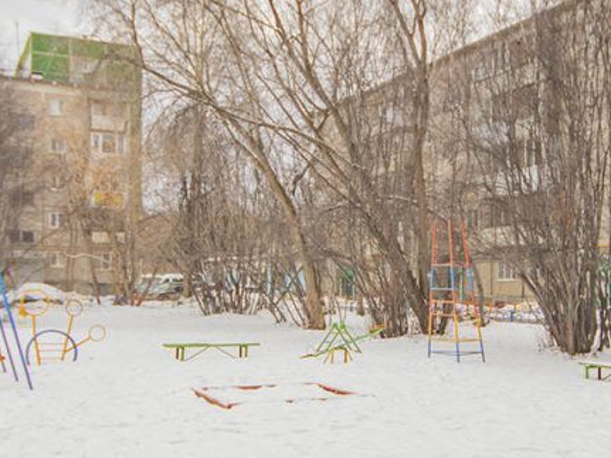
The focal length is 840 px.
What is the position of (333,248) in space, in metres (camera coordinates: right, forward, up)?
(0.77, 20.90, -0.52)

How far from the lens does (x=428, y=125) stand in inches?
649

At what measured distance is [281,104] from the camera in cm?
1827

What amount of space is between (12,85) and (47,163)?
23.6 feet

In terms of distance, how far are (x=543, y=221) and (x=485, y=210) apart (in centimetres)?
222

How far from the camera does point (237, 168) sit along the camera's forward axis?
23.8 metres

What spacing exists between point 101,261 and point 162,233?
16.4 meters

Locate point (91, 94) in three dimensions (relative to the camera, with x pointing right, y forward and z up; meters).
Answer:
(-5.86, 24.43, 3.70)

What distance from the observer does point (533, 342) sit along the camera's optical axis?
53.4ft

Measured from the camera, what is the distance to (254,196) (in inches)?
939

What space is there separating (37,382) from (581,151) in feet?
28.5

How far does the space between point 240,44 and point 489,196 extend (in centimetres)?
665

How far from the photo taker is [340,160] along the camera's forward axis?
55.7 feet

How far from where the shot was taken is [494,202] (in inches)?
573

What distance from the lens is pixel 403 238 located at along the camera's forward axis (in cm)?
1774

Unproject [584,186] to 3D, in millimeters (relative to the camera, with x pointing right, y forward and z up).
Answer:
(4445, 13009, 664)

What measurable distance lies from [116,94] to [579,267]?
12993 mm

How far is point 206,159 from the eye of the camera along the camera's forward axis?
2451 cm
